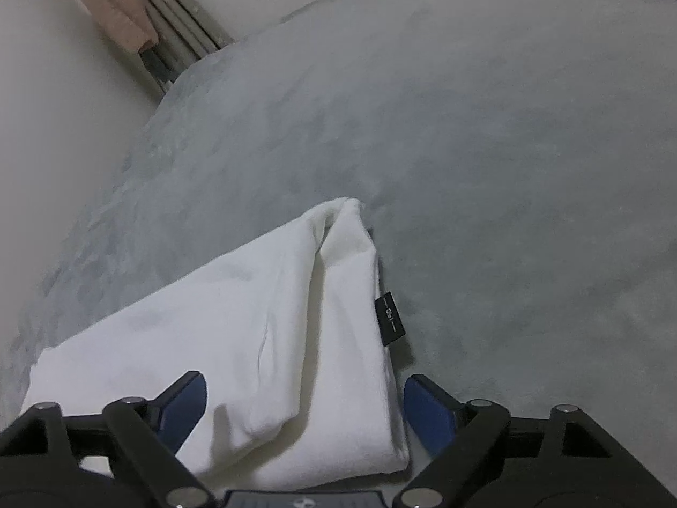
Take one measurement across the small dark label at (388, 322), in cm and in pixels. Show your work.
Physical span ~ 1.8 cm
Opposite edges: (380, 297), (395, 340)
Span in the image = sqrt((395 - 380)**2 + (340 - 297)**2) = 46 px
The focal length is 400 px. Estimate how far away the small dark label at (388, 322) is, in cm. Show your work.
Distance from the camera = focal length * physical span / span in the image = 400 * 1.8 / 46 = 15.7 cm
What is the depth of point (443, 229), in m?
0.19
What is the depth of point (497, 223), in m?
0.17
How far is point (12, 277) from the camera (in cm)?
108.8
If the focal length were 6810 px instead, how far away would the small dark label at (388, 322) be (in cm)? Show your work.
Distance from the camera = focal length * physical span / span in the image = 6810 * 1.8 / 46 = 266.5 cm
